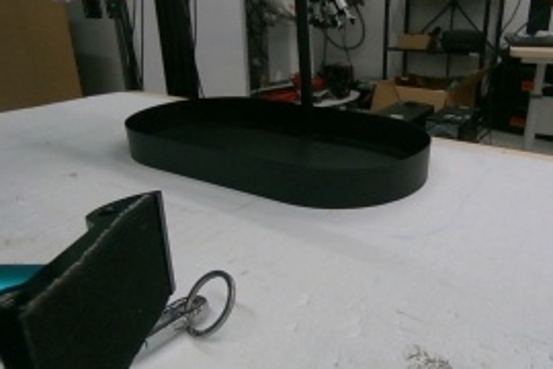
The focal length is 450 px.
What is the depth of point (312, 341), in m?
0.190
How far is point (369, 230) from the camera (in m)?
0.281
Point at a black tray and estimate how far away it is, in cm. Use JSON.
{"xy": [218, 126], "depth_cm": 49.9}
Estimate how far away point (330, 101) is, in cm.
308.4
